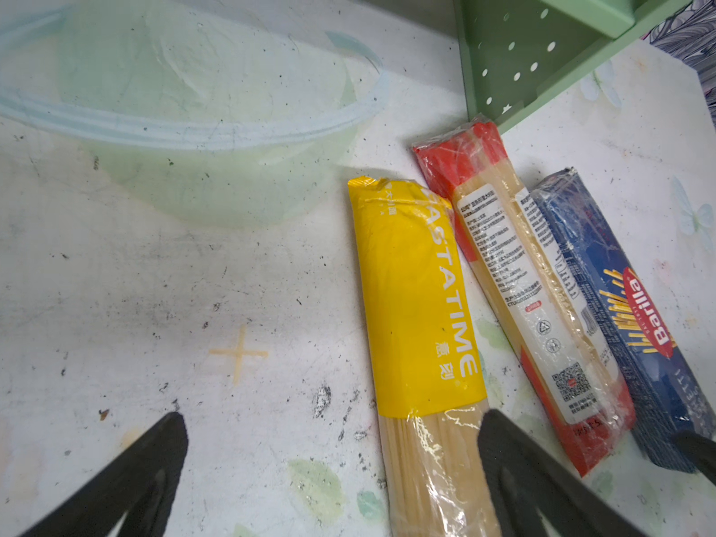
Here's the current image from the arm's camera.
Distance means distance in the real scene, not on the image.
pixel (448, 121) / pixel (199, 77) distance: 21.7cm.
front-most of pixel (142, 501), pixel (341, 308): Pixel (142, 501).
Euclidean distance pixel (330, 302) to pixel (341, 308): 0.9cm.
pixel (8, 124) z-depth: 14.6cm.
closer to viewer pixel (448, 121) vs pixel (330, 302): Pixel (330, 302).
